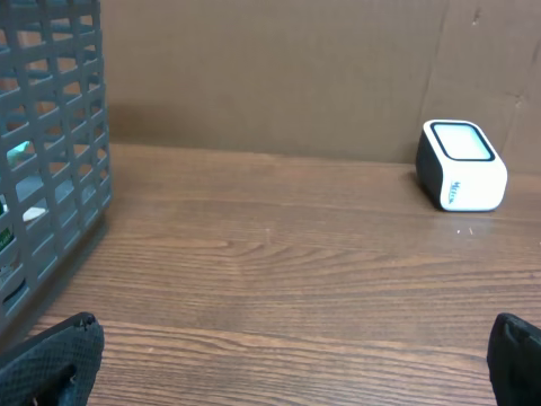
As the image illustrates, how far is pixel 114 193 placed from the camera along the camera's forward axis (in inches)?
19.63

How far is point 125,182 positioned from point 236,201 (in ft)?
0.55

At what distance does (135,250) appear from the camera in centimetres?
39.5

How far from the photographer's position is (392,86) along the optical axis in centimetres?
55.0

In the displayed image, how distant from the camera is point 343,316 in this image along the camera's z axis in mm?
320

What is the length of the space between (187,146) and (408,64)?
0.38 m

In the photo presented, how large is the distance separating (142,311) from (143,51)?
42.7cm

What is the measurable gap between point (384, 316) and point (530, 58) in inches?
17.81

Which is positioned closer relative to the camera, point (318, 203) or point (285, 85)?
point (318, 203)

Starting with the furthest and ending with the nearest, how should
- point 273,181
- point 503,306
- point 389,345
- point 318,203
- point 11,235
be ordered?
point 273,181 → point 318,203 → point 503,306 → point 389,345 → point 11,235

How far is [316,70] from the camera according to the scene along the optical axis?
556 mm

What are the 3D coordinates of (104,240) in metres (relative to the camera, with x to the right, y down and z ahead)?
(-0.181, 0.041, 0.410)

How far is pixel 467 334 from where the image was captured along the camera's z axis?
0.284 ft

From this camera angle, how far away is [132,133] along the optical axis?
25.67 inches

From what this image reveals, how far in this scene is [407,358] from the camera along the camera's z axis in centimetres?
28.3

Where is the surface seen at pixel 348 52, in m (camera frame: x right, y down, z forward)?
(0.117, -0.223, 0.536)

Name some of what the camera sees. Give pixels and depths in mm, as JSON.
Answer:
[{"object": "wall", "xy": [462, 90], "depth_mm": 539}]

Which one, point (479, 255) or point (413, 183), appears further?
point (413, 183)
